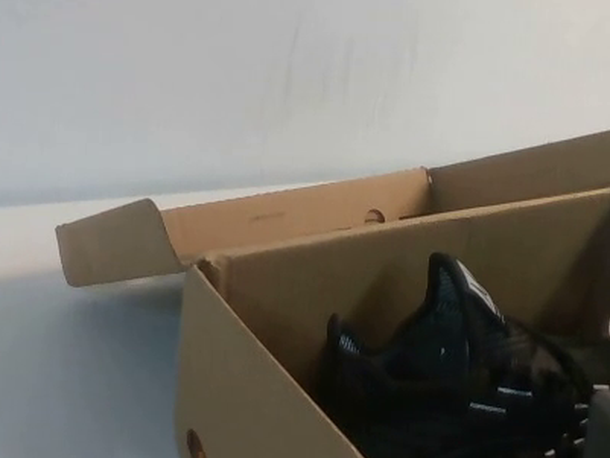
how much deeper in the frame is the surface at x=376, y=140 than the surface at x=594, y=332
A rough figure will do.

229 millimetres

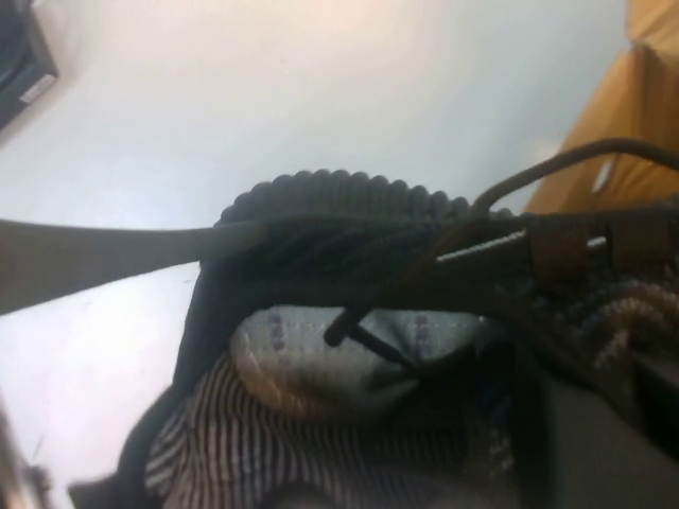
how much deeper in the frame is the surface at x=310, y=141 than the surface at x=582, y=147
A rough figure will do.

217 millimetres

